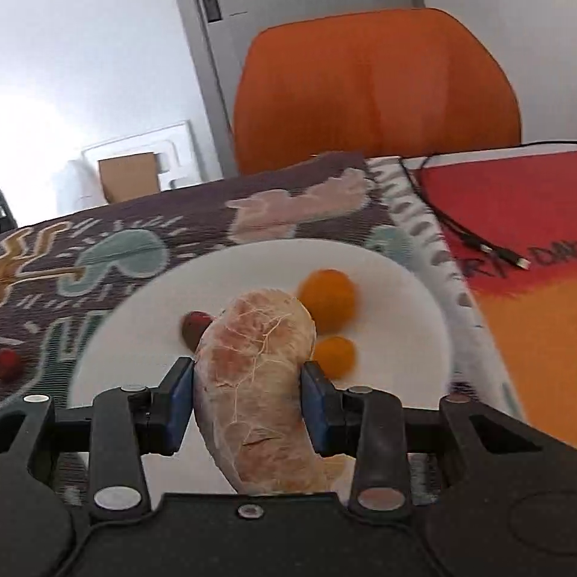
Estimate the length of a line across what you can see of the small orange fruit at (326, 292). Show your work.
True size ≈ 3.7 cm
Edges: (315, 271), (345, 325)
Size in the image = √((345 - 315)² + (325 - 271)²) = 62 px
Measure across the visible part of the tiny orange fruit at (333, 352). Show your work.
True size ≈ 2.3 cm
Edges: (323, 339), (349, 372)
Size in the image = √((349 - 323)² + (372 - 339)²) = 42 px
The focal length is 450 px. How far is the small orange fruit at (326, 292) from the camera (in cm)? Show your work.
Depth = focal length × true size / size in the image = 450 × 3.7 / 62 = 26.9 cm
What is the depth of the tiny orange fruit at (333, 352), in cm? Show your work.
Depth = focal length × true size / size in the image = 450 × 2.3 / 42 = 24.6 cm
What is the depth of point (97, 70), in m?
1.540
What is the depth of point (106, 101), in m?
1.604
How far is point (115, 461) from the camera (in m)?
0.066
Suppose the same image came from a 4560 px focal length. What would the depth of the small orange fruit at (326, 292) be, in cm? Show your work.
Depth = focal length × true size / size in the image = 4560 × 3.7 / 62 = 272.1 cm
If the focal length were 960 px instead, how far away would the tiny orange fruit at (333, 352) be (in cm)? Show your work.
Depth = focal length × true size / size in the image = 960 × 2.3 / 42 = 52.6 cm
